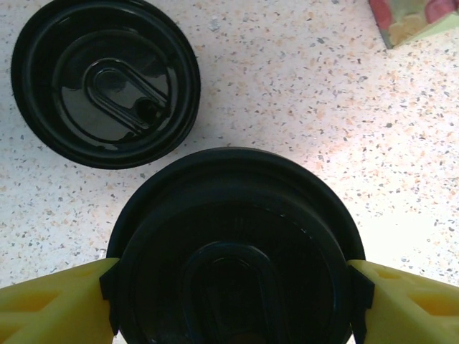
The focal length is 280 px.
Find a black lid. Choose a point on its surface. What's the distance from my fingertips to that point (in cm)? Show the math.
Where the fingertips would meet: pixel (233, 274), depth: about 9.3 cm
Black lid: pixel (105, 82), depth: about 15.5 cm
Forward = object depth - fingertip depth = 15.5 - 9.3 = 6.2 cm
Right of the fingertips: about -7.0 cm
Down from the fingertips: about -8.4 cm
Distance = sqrt(forward^2 + right^2 + down^2) = sqrt(6.2^2 + (-7.0)^2 + (-8.4)^2) = 12.6 cm
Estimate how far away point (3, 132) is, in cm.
20.7
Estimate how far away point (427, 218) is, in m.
0.196
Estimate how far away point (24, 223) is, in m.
0.214
